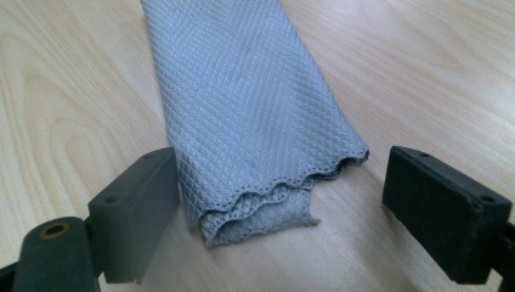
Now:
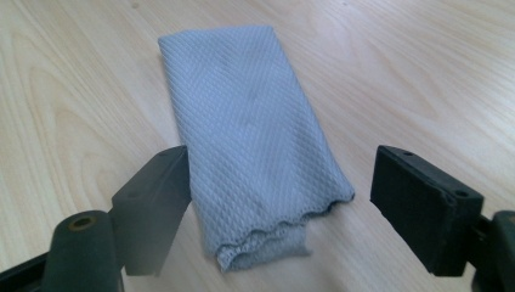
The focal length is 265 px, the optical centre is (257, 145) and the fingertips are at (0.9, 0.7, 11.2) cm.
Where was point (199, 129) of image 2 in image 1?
[182, 83]
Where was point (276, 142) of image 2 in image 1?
[273, 97]
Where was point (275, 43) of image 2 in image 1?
out of view
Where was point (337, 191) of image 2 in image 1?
[347, 147]
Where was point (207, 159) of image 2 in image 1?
[190, 117]
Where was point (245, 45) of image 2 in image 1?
out of view
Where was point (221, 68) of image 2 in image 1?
[210, 23]
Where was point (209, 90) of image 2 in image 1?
[196, 45]
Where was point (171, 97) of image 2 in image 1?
[153, 55]
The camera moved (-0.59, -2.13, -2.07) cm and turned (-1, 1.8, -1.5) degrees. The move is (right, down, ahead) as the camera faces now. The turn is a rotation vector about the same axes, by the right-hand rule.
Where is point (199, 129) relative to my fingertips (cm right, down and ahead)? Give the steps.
In image 1: (182, 83)
Lens distortion: small
With the camera's turn undone = (182, 83) rotated by (1, -1.8, 1.5) degrees = (174, 75)
Parallax in y = 75 - 129 = -54 px
Pixels from centre = 75 - 145 = -70 px
Depth = (focal length × move down - pixels from centre × move ahead) / parallax = (265 × (-2.13) - (-70) × (-2.07)) / (-54) = (-564.45 - 144.9) / (-54) = -709.35 / (-54) = 13.1 cm
Right of the camera = (x - centre x) × depth / focal length = (199 - 257) × 13.1 / 265 = -2.9 cm
Down from the camera = (y - centre y) × depth / focal length = (129 - 145) × 13.1 / 265 = -0.8 cm
From the fingertips = (right, down, depth) - fingertips = (-2.9, -0.8, 13.1) - (0.9, 0.7, 11.2) = (-3.8, -1.5, 1.9) cm
Would the fingertips close on that exact spot? no
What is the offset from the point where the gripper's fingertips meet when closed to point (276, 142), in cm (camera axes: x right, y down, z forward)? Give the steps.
In image 1: (273, 97)
Lens distortion: small
With the camera's turn undone = (273, 97) rotated by (1, -1.8, 1.5) degrees = (266, 93)
Parallax in y = 93 - 142 = -49 px
Pixels from centre = 93 - 145 = -52 px
Depth = (focal length × move down - pixels from centre × move ahead) / parallax = (265 × (-2.13) - (-52) × (-2.07)) / (-49) = (-564.45 - 107.64) / (-49) = -672.09 / (-49) = 13.7 cm
Right of the camera = (x - centre x) × depth / focal length = (276 - 257) × 13.7 / 265 = 1.0 cm
Down from the camera = (y - centre y) × depth / focal length = (142 - 145) × 13.7 / 265 = -0.2 cm
From the fingertips = (right, down, depth) - fingertips = (1.0, -0.2, 13.7) - (0.9, 0.7, 11.2) = (0.1, -0.9, 2.5) cm
Would the fingertips close on that exact spot? no
